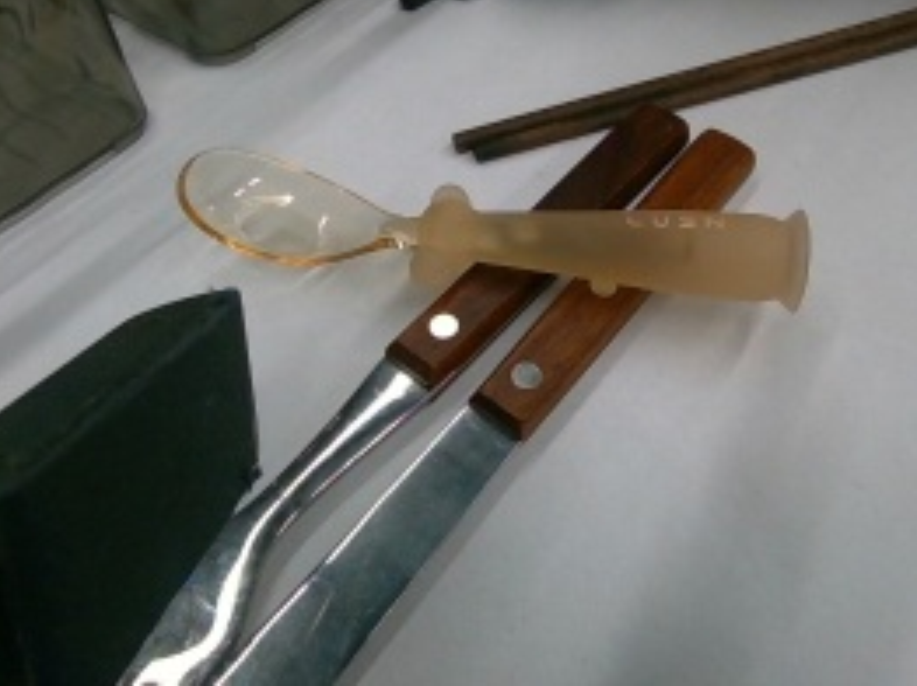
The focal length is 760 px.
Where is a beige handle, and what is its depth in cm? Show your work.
Position in the image: (687, 253)
Opposite edges: (400, 232), (805, 261)
Apparent span = sqrt((805 - 400)^2 + (261 - 232)^2) = 406 px
True span: about 8.2 cm
Distance = focal length * true span / apparent span = 760 * 8.2 / 406 = 15.3 cm
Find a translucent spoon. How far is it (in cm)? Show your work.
Position in the image: (274, 211)
Opposite edges: (181, 201), (807, 269)
Apparent span = sqrt((807 - 181)^2 + (269 - 201)^2) = 630 px
True span: about 12.6 cm
Distance = focal length * true span / apparent span = 760 * 12.6 / 630 = 15.2 cm
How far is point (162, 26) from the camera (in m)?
0.210
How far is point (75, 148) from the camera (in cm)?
17.8
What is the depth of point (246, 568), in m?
0.127
